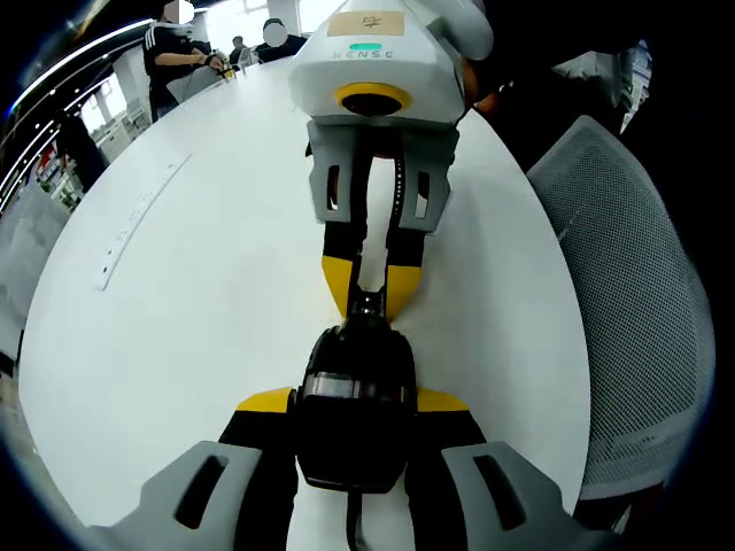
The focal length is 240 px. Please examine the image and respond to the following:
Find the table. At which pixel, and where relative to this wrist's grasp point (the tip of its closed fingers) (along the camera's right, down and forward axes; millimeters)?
(247, 149), offset (-184, -262, 199)

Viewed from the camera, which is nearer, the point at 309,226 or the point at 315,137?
the point at 315,137

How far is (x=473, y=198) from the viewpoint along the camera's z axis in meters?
0.253

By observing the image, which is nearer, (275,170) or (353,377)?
(353,377)

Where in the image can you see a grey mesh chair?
(626, 309)

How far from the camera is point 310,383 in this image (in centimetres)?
7.1

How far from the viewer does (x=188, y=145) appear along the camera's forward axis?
0.362 meters

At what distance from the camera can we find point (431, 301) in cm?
18.9

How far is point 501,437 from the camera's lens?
0.432ft

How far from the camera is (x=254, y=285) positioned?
0.636 ft

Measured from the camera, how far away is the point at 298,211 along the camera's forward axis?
237 mm

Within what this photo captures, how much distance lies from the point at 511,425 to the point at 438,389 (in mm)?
73

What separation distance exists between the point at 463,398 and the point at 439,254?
0.413 feet

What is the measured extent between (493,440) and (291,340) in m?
0.173

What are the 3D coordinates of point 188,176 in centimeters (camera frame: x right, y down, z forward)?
(-27.7, -16.5, 29.2)

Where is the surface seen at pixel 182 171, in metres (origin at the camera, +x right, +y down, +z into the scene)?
(-0.309, -0.184, 0.303)

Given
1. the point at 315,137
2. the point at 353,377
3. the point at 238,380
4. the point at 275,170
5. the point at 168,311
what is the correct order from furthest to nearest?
1. the point at 275,170
2. the point at 168,311
3. the point at 238,380
4. the point at 315,137
5. the point at 353,377

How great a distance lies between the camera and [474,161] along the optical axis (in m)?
0.296

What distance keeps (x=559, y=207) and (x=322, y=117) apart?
12.90 inches
